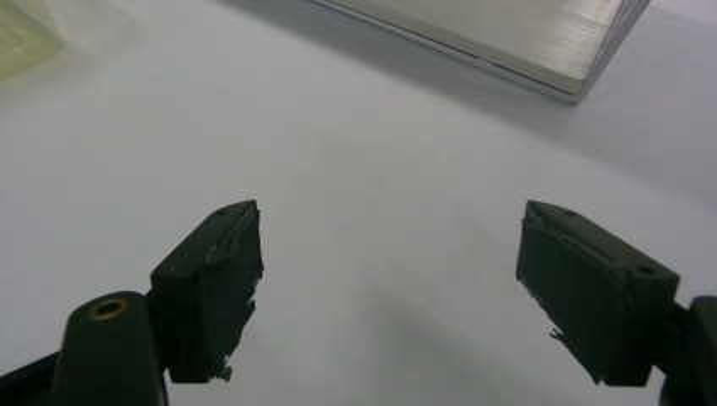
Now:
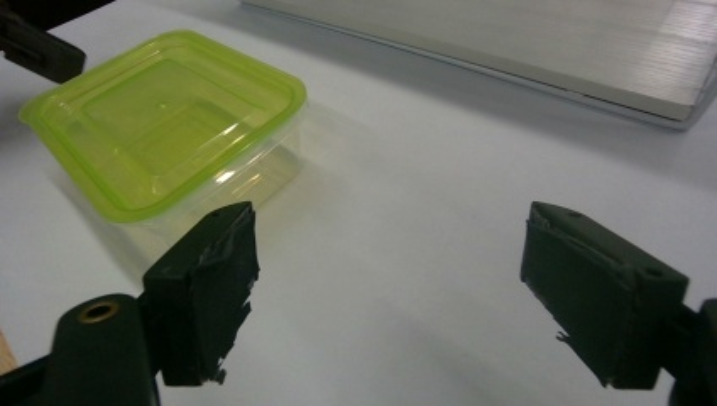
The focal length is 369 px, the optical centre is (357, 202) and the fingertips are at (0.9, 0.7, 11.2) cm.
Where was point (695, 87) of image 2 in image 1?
[587, 63]
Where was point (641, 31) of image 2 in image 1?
[546, 7]
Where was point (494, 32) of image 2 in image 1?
out of view
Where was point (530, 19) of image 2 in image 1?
out of view
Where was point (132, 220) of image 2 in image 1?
out of view
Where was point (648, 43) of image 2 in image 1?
[551, 18]
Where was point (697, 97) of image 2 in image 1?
[587, 72]
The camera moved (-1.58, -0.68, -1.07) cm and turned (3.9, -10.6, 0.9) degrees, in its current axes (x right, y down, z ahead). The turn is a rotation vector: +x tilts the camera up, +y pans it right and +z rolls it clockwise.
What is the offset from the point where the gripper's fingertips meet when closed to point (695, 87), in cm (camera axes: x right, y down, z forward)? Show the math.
In image 1: (587, 63)
Lens distortion: small
With the camera's turn undone = (587, 63) rotated by (-3.9, 10.6, -0.9) degrees = (685, 68)
Disparity in y = 68 - 87 = -19 px
Pixels from centre = 68 - 202 = -134 px
Depth = (focal length × move down - pixels from centre × move ahead) / disparity = (369 × (-0.68) - (-134) × (-1.07)) / (-19) = (-250.92 - 143.38) / (-19) = -394.3 / (-19) = 20.8 cm
Right of the camera = (x - centre x) × depth / focal length = (695 - 357) × 20.8 / 369 = 19.1 cm
Down from the camera = (y - centre y) × depth / focal length = (87 - 202) × 20.8 / 369 = -6.5 cm
Offset = (right, down, depth) - fingertips = (19.1, -6.5, 20.8) - (0.9, 0.7, 11.2) = (18.2, -7.2, 9.6) cm
Between the fingers? no
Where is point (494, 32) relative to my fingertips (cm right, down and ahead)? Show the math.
In image 1: out of view, so can't triangulate
Depth by eye ≈ 26.6 cm
Right of the camera = (x - centre x) × depth / focal length = (494 - 357) × 26.6 / 369 = 9.9 cm
Down from the camera = (y - centre y) × depth / focal length = (32 - 202) × 26.6 / 369 = -12.3 cm
Offset = (right, down, depth) - fingertips = (9.9, -12.3, 26.6) - (0.9, 0.7, 11.2) = (9.0, -13.0, 15.4) cm
Between the fingers? no
